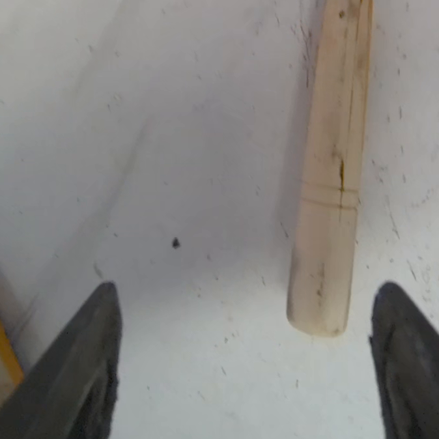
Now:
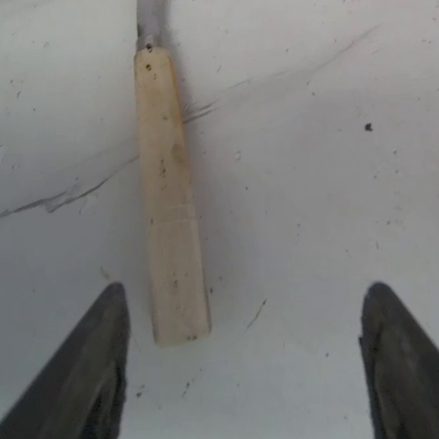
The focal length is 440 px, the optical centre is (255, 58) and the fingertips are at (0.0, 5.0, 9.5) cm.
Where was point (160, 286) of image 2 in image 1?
out of view
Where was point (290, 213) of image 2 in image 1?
[136, 379]
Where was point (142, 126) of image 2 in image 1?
out of view
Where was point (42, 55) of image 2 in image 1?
out of view
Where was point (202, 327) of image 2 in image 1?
out of view
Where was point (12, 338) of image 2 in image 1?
out of view
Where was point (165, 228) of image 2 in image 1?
out of view
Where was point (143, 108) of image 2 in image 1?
out of view
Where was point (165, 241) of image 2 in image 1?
out of view
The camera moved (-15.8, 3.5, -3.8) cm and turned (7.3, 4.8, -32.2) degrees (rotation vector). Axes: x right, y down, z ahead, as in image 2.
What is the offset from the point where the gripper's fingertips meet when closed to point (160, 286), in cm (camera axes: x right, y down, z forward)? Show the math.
In image 1: out of view, so can't triangulate
Depth by eye: about 18.5 cm
Right of the camera: about -4.0 cm
Down from the camera: about 9.0 cm
Offset = (right, down, depth) - fingertips = (-4.0, 9.0, 18.5) - (0.0, 5.0, 9.5) = (-4.0, 4.0, 9.0) cm
Between the fingers? no
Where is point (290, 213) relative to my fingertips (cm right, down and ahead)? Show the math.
In image 1: (136, 379)
Lens distortion: small
With the camera's turn undone = (136, 379) rotated by (-7.3, -4.8, 32.2) degrees = (-111, 343)
Disparity in x = -111 - 290 = -401 px
Pixels from centre = -111 - 255 = -366 px
Depth = (focal length * move right - pixels from centre * move ahead) / disparity = (440 * (-15.8) - (-366) * (-3.8)) / (-401) = (-6952 - 1390.8) / (-401) = -8342.8 / (-401) = 20.8 cm
Right of the camera: about 1.7 cm
Down from the camera: about 6.8 cm
Offset = (right, down, depth) - fingertips = (1.7, 6.8, 20.8) - (0.0, 5.0, 9.5) = (1.7, 1.8, 11.3) cm
Between the fingers? no
